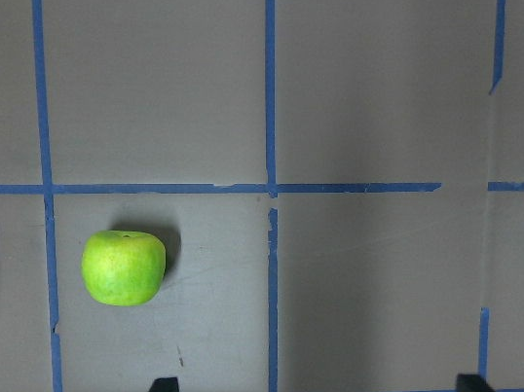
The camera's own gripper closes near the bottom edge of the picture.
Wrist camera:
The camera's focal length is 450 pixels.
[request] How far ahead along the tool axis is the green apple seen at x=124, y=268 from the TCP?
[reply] 26.2 cm
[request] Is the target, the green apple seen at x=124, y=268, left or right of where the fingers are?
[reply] left
